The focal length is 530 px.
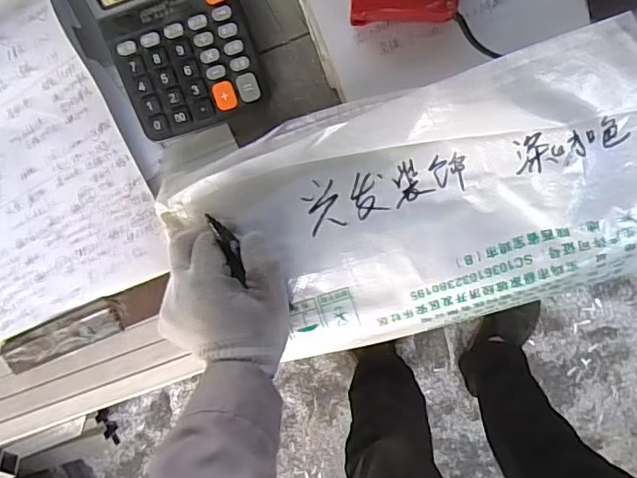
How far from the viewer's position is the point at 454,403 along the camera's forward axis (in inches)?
45.68

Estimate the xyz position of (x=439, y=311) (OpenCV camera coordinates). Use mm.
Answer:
(112, 67, 488)

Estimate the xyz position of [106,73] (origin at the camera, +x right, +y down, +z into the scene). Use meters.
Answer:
(-0.185, -0.145, 0.463)

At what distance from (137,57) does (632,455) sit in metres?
1.26

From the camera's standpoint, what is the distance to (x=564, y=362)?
3.676ft

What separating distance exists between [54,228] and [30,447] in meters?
0.74

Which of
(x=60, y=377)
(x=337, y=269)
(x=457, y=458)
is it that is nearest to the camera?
(x=337, y=269)

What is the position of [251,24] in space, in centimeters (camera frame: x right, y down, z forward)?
(-5.8, -18.6, 45.2)

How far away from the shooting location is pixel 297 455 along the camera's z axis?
3.985 feet

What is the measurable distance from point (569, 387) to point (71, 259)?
1.04 m

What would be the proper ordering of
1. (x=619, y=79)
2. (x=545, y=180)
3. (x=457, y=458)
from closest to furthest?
(x=619, y=79) → (x=545, y=180) → (x=457, y=458)

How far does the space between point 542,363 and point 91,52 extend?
1.04m

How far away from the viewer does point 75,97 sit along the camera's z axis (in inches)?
17.99

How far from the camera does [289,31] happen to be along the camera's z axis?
44.8 cm

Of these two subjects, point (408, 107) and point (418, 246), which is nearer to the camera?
point (408, 107)

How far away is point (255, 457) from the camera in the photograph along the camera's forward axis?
0.39 m

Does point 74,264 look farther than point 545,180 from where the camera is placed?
Yes

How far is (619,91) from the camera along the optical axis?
1.300 ft

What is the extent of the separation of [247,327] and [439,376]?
81.1cm

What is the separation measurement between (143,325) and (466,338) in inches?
30.77

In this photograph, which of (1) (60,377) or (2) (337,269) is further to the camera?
(1) (60,377)

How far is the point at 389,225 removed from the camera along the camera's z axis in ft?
1.52

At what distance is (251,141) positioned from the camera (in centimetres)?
46.7
